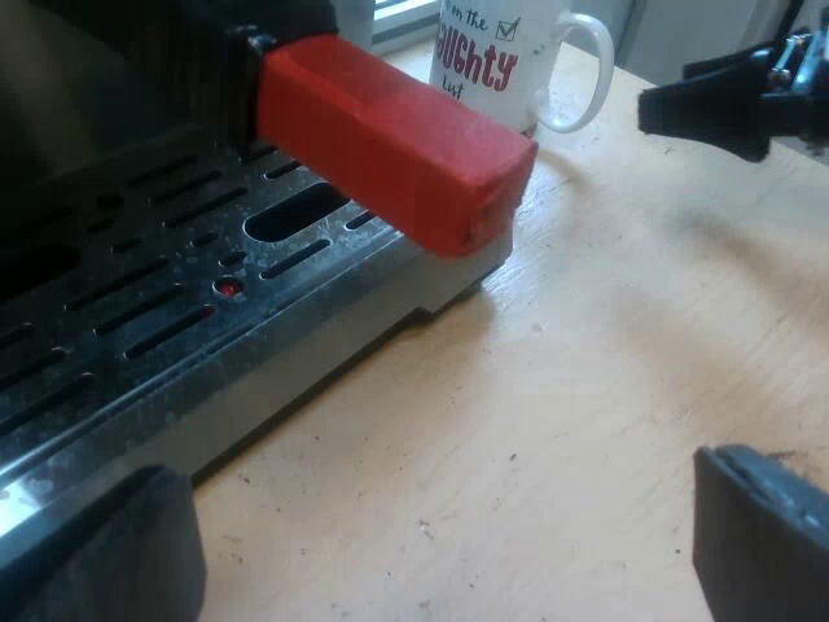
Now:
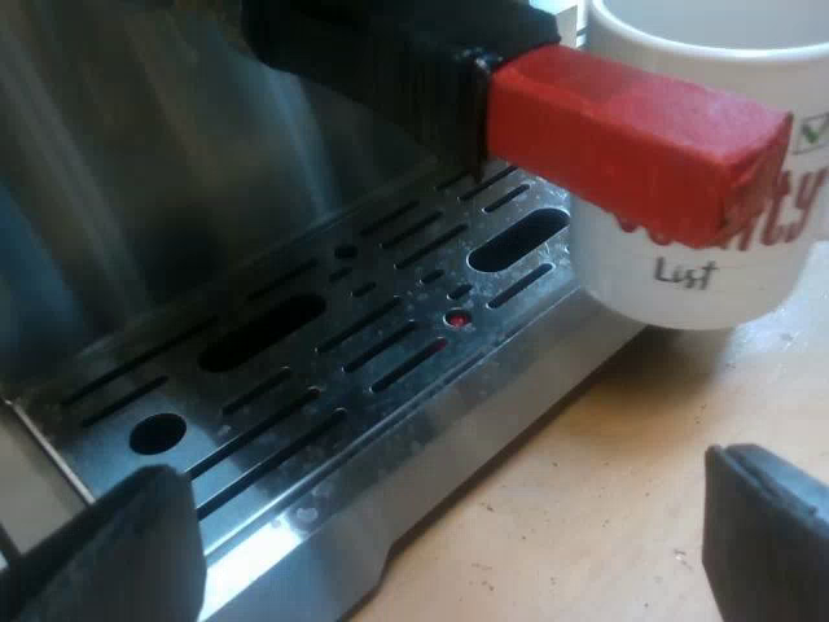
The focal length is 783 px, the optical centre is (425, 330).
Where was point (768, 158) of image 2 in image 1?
[512, 183]
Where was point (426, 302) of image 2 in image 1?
[195, 266]
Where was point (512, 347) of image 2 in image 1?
[282, 321]
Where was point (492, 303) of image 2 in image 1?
[266, 274]
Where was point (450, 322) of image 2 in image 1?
[219, 289]
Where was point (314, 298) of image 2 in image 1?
[67, 250]
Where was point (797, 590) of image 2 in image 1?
on the gripper
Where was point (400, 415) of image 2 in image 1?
[156, 384]
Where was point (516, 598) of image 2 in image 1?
[264, 569]
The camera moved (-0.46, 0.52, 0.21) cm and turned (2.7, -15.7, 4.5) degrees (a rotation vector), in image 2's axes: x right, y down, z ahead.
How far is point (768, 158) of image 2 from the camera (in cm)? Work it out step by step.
Match in image 1: (512, 183)
Lens distortion: small
Corrected for the turn = (512, 183) rotated by (-2.7, 15.7, -4.5) degrees = (729, 197)
Shift in x = 729 − 768 = -39 px
Pixels from centre = 729 − 425 = 304 px
Depth = (focal length × move right − pixels from centre × move ahead) ÷ shift = (783 × (-0.46) − 304 × 0.21) ÷ (-39) = (-360.18 − 63.84) ÷ (-39) = -424.02 ÷ (-39) = 10.9 cm
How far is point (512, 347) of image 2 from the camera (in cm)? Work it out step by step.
Match in image 1: (282, 321)
Lens distortion: small
Corrected for the turn = (282, 321) rotated by (-2.7, 15.7, -4.5) degrees = (499, 361)
Shift in y = 361 − 347 = 14 px
Pixels from centre = 361 − 330 = 31 px
Depth = (focal length × move down − pixels from centre × move ahead) ÷ shift = (783 × 0.52 − 31 × 0.21) ÷ 14 = (407.16 − 6.51) ÷ 14 = 400.65 ÷ 14 = 28.6 cm
